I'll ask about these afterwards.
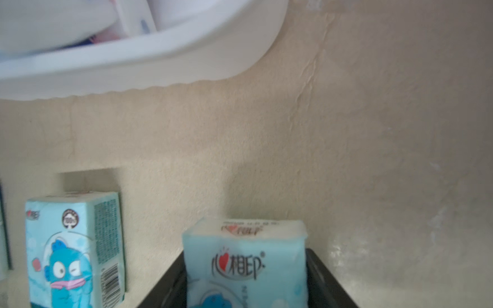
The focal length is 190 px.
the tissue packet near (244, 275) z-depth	2.9 in.
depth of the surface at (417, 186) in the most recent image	3.9 in.
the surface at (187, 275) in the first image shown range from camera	3.2 in.
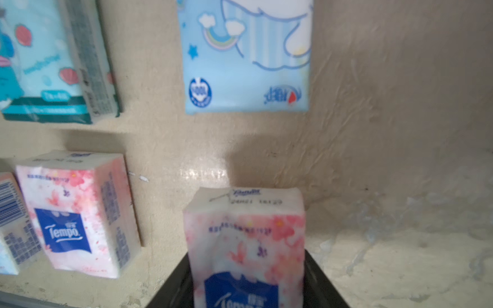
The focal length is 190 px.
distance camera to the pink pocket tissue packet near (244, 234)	2.8 in.
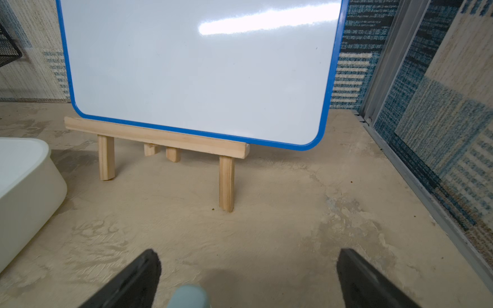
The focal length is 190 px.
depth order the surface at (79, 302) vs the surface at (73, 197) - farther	The surface at (73, 197).
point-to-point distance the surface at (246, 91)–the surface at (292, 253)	6.4 in.
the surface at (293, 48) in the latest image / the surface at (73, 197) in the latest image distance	12.5 in.
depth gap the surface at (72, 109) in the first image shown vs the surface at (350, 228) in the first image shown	1.4 in.
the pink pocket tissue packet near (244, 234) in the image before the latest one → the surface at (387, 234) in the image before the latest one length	3.5 in.
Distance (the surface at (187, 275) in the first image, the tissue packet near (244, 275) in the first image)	1.0 in.
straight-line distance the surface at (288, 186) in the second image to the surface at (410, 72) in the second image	3.0 in.
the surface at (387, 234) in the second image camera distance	4.2 in.
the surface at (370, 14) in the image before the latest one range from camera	3.1 in.
